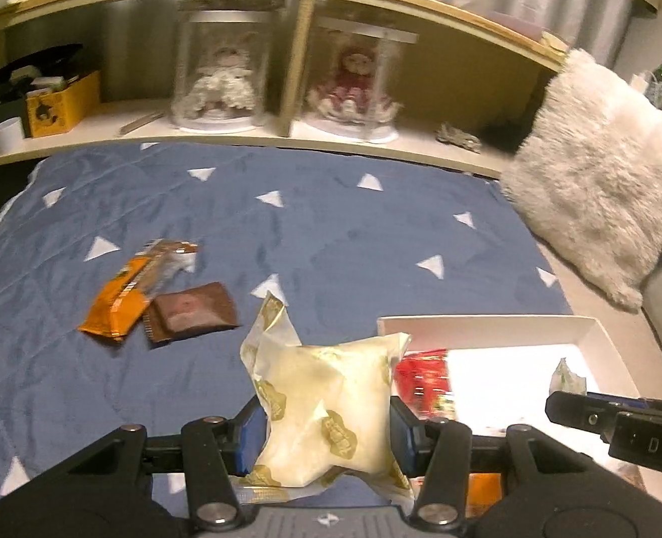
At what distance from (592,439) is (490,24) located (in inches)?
24.42

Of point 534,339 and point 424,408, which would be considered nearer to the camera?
point 424,408

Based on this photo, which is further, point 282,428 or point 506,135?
point 506,135

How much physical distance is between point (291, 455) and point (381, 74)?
600mm

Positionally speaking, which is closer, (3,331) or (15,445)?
(15,445)

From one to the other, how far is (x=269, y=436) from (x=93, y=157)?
0.558m

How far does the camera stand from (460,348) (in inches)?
15.07

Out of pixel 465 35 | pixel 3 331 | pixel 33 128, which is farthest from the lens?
pixel 465 35

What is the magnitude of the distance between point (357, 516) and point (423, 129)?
0.822m

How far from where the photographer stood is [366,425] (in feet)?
0.429

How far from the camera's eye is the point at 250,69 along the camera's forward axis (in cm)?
56.1

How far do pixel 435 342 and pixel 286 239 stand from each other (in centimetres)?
20.5

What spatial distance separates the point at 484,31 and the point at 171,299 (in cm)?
60.9

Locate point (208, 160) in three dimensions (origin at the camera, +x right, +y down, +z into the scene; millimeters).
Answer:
(-177, -163, 517)

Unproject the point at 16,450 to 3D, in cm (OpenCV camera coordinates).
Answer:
(-25.8, 13.6, 19.7)

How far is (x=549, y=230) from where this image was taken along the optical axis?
57.5cm

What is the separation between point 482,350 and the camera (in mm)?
389

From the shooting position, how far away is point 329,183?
54.2 cm

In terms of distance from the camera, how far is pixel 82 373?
26.7cm

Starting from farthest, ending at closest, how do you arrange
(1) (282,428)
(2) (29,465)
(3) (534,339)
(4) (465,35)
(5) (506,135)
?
(5) (506,135) > (4) (465,35) > (3) (534,339) > (2) (29,465) > (1) (282,428)

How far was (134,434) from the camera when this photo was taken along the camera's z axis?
8.2cm

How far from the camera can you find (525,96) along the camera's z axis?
0.827m

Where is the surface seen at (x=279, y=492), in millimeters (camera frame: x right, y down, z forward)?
(-19, 80, 117)
